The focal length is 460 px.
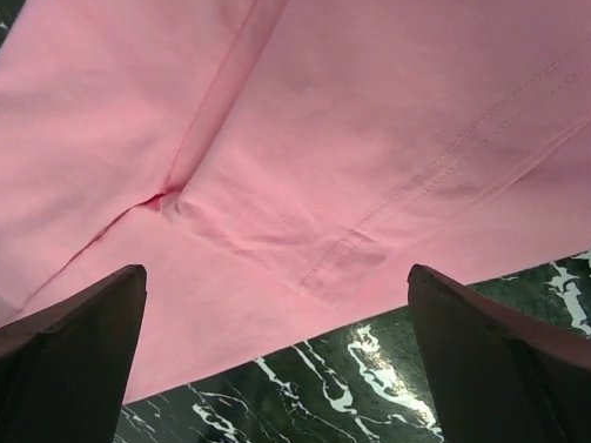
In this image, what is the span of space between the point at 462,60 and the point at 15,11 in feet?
0.639

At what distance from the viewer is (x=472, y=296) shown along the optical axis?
0.377 ft

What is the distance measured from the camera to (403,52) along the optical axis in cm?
15.5

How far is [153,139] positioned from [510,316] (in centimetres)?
17.3

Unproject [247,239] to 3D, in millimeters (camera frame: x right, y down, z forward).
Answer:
(-24, 9, 232)

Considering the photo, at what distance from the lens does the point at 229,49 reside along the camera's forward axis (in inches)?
7.13

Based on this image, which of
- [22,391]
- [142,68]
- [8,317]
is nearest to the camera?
[22,391]

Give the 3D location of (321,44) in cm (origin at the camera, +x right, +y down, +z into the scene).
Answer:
(0.9, -6.3, 16.2)

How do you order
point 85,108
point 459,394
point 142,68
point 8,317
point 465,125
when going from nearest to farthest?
point 459,394 < point 465,125 < point 142,68 < point 85,108 < point 8,317

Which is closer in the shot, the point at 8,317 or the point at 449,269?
the point at 449,269

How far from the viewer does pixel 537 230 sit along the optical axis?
18.7 centimetres

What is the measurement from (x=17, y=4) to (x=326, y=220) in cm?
17.0

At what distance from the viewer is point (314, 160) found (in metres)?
0.190

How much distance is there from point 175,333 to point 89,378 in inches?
8.39

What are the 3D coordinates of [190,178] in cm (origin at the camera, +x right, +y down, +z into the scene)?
(-5.1, -2.1, 22.3)

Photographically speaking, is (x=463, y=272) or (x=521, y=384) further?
(x=463, y=272)

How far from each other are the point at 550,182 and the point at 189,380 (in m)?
0.284

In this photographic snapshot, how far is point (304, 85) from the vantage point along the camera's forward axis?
0.561 ft

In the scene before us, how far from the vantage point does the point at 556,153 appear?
0.164 metres

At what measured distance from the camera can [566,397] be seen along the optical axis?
0.070 m

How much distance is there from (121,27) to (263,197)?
0.093m

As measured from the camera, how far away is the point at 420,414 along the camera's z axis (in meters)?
0.299

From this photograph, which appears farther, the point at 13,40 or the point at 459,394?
the point at 13,40
